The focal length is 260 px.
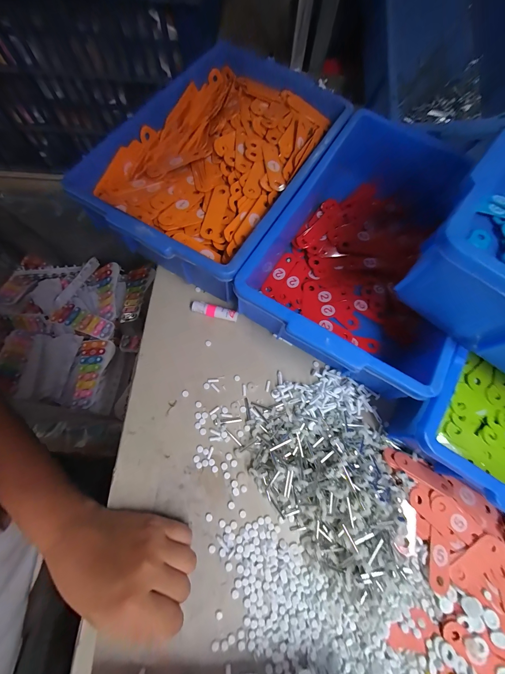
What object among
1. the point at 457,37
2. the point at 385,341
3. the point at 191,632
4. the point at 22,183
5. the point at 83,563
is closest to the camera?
the point at 83,563

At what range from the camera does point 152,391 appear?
0.34m

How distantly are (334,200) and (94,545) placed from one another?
0.56 metres

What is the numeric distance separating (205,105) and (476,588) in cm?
71.6

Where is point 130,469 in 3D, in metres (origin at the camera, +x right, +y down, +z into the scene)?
(-0.144, 0.157, 0.306)

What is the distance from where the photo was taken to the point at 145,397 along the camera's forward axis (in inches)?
13.36

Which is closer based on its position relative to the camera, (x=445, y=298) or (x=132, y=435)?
(x=445, y=298)

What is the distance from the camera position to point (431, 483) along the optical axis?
30.7 centimetres

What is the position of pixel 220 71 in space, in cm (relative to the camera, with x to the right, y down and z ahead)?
(-5.3, -44.3, 43.3)

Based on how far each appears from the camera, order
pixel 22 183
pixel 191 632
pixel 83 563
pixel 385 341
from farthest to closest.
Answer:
pixel 22 183 > pixel 385 341 > pixel 191 632 > pixel 83 563

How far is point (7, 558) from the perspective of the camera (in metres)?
0.28

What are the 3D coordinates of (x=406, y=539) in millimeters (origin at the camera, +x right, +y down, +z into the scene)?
(175, 231, 295)

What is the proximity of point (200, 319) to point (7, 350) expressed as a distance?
91.4 centimetres

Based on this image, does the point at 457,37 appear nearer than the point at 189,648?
No

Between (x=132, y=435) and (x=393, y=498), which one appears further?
(x=132, y=435)

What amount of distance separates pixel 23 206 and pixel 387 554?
120.0 cm

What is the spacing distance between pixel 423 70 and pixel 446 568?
779mm

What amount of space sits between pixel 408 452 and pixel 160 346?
0.35 meters

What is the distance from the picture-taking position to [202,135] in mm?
399

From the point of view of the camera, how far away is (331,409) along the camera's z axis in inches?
13.44

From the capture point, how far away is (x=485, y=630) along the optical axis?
27.2 cm

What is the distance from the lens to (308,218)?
1.382 feet

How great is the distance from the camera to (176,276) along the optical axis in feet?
1.29
